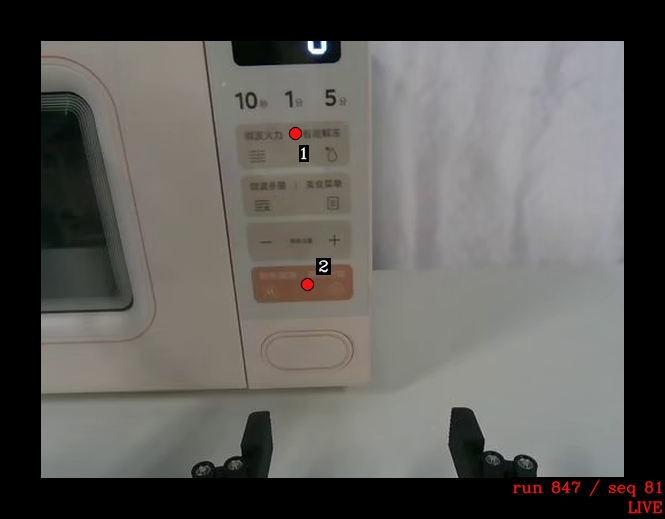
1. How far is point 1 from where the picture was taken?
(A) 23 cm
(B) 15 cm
(A)
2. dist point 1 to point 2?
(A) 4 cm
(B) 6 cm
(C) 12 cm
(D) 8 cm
(D)
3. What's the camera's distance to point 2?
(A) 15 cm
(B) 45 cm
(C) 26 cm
(C)
